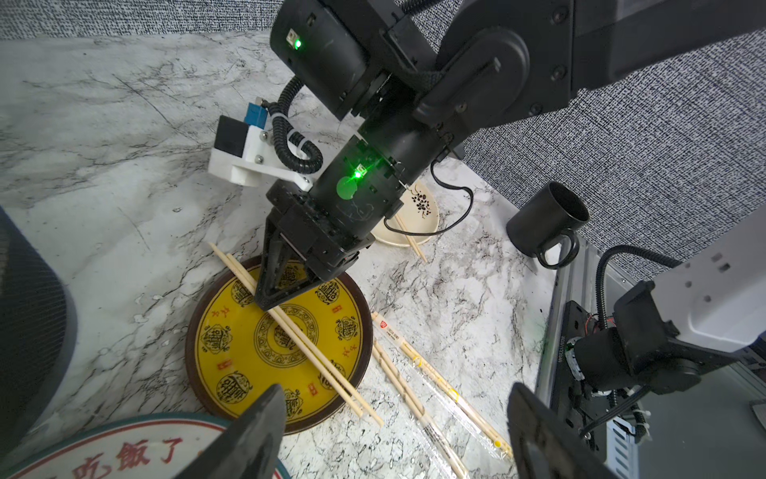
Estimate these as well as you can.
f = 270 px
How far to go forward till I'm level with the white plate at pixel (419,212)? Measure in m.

0.312 m

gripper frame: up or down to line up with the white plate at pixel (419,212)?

down

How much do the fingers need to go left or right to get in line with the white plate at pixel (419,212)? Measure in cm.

right by 4.1 cm

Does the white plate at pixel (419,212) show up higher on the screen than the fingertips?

yes

